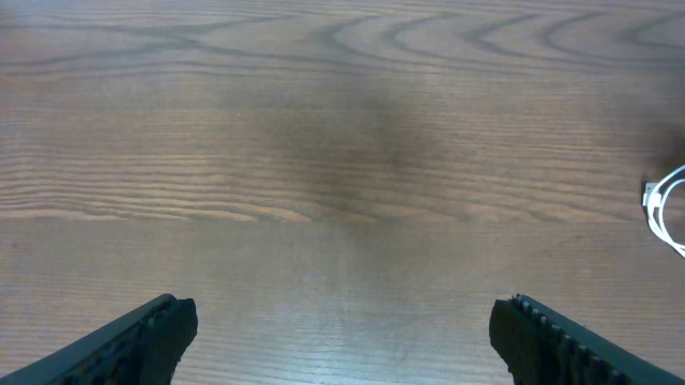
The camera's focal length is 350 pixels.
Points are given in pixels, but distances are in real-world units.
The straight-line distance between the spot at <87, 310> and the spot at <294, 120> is 30.8 cm.
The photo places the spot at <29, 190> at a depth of 41.1 cm.
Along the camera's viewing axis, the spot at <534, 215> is 37.9 cm out.
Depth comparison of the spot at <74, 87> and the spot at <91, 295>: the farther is the spot at <74, 87>.
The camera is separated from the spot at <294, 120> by 42.7 cm.
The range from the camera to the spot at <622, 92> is 42.2 cm.
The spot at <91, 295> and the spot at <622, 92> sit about 65.8 cm from each other.
